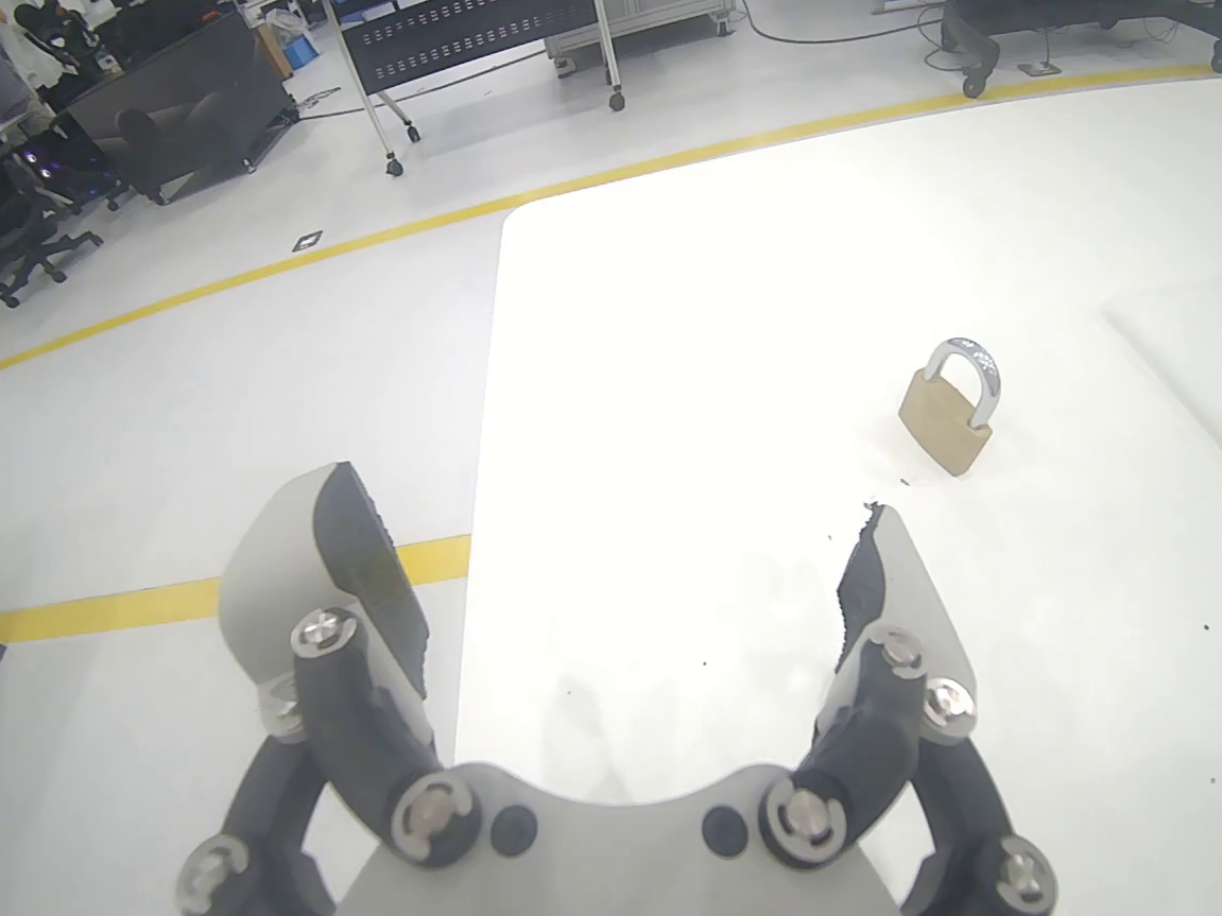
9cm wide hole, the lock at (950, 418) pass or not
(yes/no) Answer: yes
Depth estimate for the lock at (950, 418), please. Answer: 9.0in
